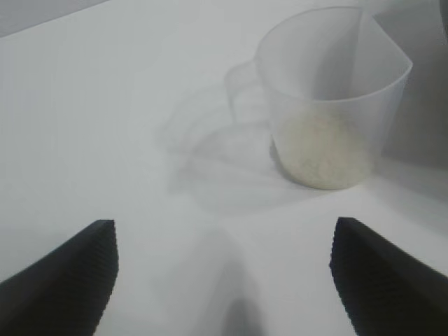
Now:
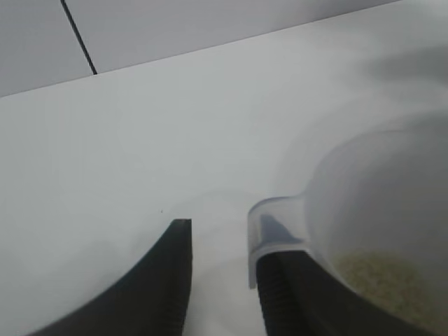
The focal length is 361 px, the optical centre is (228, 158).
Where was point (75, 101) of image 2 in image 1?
[119, 9]
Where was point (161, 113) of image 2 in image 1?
[189, 10]
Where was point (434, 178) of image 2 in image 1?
[399, 28]
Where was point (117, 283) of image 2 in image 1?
on the gripper
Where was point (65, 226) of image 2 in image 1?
[134, 89]
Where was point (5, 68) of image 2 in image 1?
out of view
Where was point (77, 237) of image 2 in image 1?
[144, 94]
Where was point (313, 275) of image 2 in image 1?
on the gripper
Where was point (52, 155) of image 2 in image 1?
[111, 48]
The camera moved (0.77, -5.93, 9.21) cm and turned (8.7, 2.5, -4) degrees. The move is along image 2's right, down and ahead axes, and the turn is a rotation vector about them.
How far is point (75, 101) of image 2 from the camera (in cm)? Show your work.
Same point in image 1: (119, 9)
Lens distortion: small
With the camera's turn undone = (119, 9) rotated by (-8.7, -2.5, 4) degrees = (116, 61)
Shift in x = 116 - 75 = 41 px
Pixels from centre = 116 - 228 = -112 px
Depth = (focal length * move right - pixels from centre * move ahead) / shift = (361 * 0.77 - (-112) * 9.21) / 41 = (277.97 - (-1031.52)) / 41 = 1309.49 / 41 = 31.9 cm
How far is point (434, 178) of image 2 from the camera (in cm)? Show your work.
Same point in image 1: (399, 28)
Lens distortion: small
With the camera's turn undone = (399, 28) rotated by (-8.7, -2.5, 4) degrees = (380, 100)
Shift in y = 100 - 178 = -78 px
Pixels from centre = 100 - 158 = -58 px
Depth = (focal length * move down - pixels from centre * move ahead) / shift = (361 * (-5.93) - (-58) * 9.21) / (-78) = (-2140.73 - (-534.18)) / (-78) = -1606.55 / (-78) = 20.6 cm
